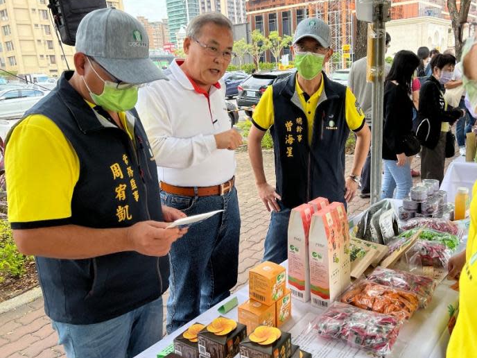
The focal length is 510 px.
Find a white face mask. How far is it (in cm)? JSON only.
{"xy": [474, 84], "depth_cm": 91.7}
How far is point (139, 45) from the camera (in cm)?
129.3
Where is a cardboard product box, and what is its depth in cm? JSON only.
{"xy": [324, 259], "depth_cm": 125.0}
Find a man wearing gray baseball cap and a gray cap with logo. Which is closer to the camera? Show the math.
Man wearing gray baseball cap: at (306, 136), depth ≈ 200.5 cm
Gray cap with logo: at (117, 45), depth ≈ 124.3 cm
Depths: 124.3 < 200.5
Closer: gray cap with logo
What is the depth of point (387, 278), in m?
1.336
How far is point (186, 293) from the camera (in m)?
1.801
